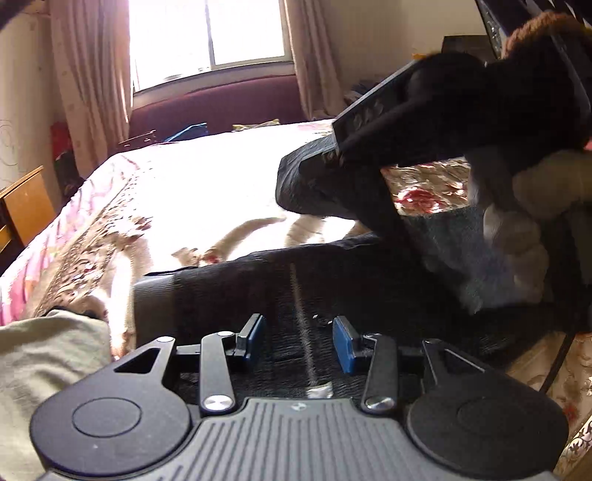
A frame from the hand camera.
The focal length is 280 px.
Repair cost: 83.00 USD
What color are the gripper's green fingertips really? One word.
Blue
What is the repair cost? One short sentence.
The repair cost is 83.00 USD.
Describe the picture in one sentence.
A black gripper is in front of dark denim-like clothing on a bed with a patterned cover, with a bright window and curtains behind.
am i right that the spot at <259, 239> is further from camera than the bed located at <207, 184>
(Y/N)
N
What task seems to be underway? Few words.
Handling dark clothing
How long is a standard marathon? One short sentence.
A standard marathon is about 42.195 kilometers long.
